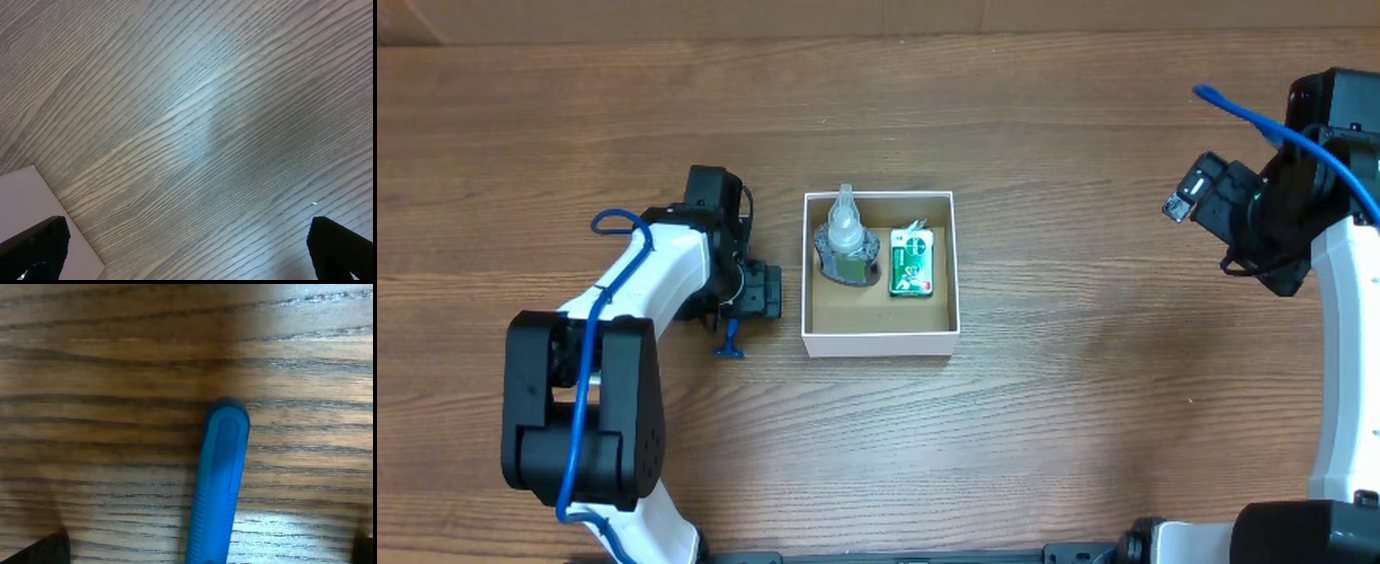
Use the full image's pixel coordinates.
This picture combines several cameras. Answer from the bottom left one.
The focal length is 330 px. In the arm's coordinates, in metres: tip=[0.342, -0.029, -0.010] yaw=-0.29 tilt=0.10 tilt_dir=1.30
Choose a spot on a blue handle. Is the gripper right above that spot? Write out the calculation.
Blue handle: at (217, 504)
Where the gripper would land: (209, 549)
Offset right in the image ≈ 0.002 m
Offset up in the image ≈ 0.021 m
Image right, in the arm's axes = (cos(yaw), sin(yaw)) = (cos(-0.29), sin(-0.29)) = (0.958, -0.286)
Image up, in the arm's axes = (-sin(yaw), cos(yaw)) = (0.286, 0.958)
Move = offset right * image right + offset up * image up = 0.002 * (0.958, -0.286) + 0.021 * (0.286, 0.958) = (0.008, 0.020) m
Target = tip + move = (0.342, -0.029) + (0.008, 0.020) = (0.350, -0.009) m
Length of the move = sqrt(0.008^2 + 0.020^2) = 0.022 m
Lined up (within 0.02 m)? 0.022 >= 0.02, so no
